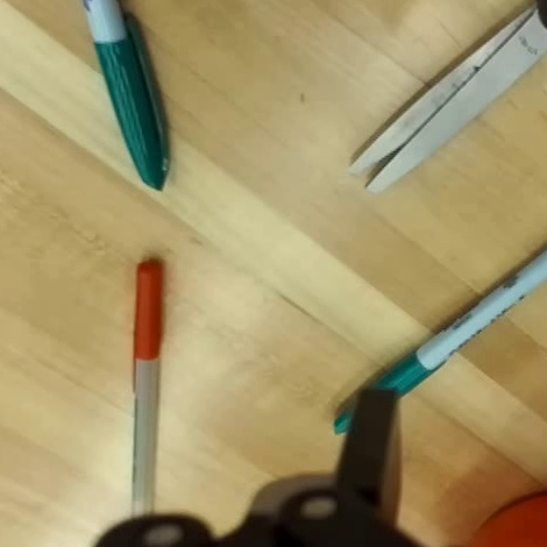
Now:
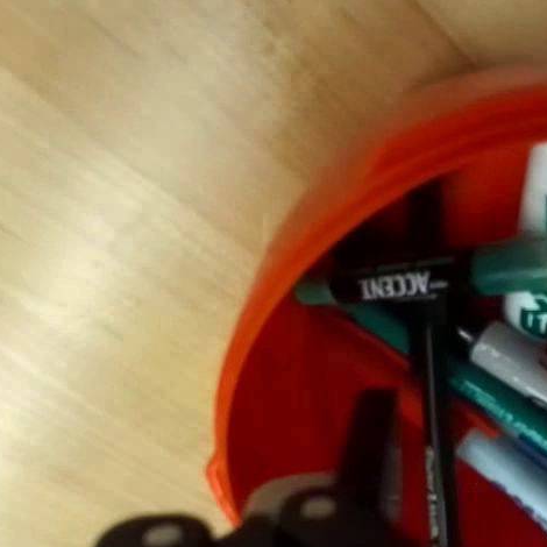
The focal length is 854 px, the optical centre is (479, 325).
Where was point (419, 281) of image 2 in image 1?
out of view
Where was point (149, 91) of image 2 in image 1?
hidden
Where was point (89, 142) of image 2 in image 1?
hidden
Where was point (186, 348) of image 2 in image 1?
out of view
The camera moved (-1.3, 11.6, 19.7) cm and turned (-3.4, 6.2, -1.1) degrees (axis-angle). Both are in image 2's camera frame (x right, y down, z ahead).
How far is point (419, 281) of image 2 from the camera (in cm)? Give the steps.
Same point in image 1: out of view, so can't triangulate
Estimated depth: about 18.5 cm
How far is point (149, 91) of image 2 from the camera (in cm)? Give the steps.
Same point in image 1: hidden, so can't triangulate
Estimated depth: about 20.3 cm
